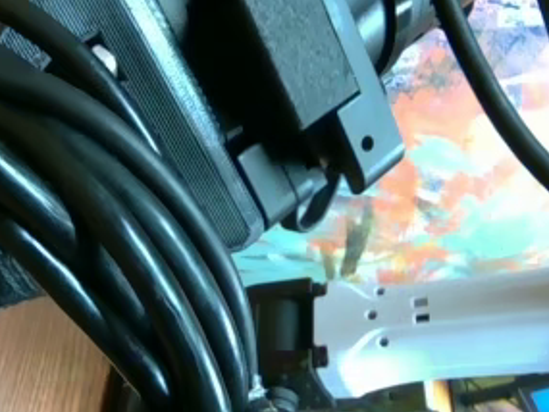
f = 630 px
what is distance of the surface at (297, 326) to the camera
Roughly 0.405 m.

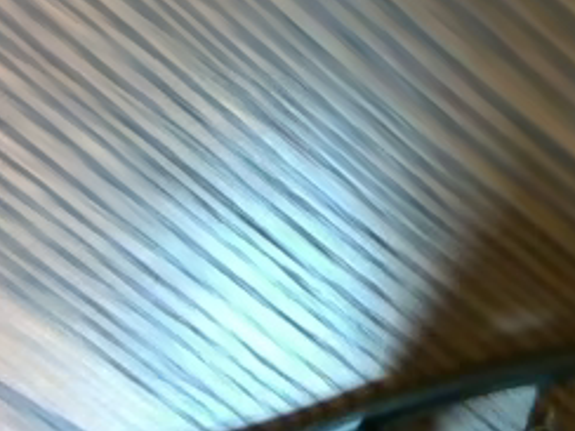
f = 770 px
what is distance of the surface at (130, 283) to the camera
Roughly 0.104 m.

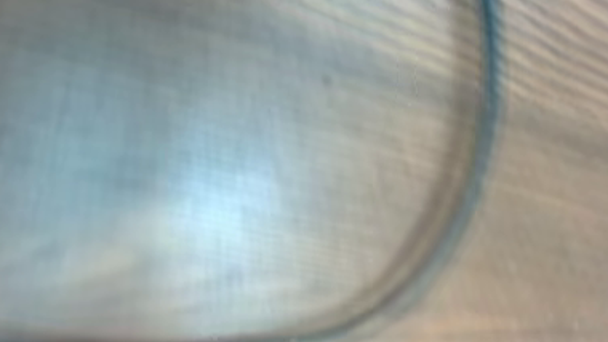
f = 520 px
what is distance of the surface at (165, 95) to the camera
Roughly 0.141 m.

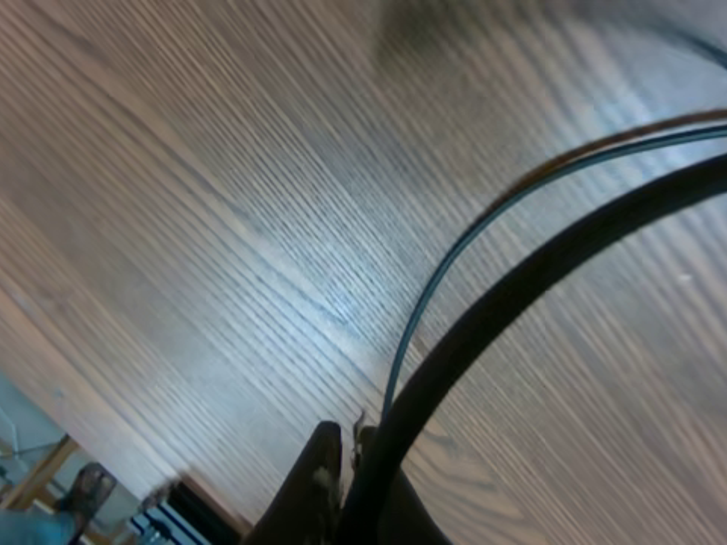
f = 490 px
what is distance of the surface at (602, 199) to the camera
Roughly 0.201 m.

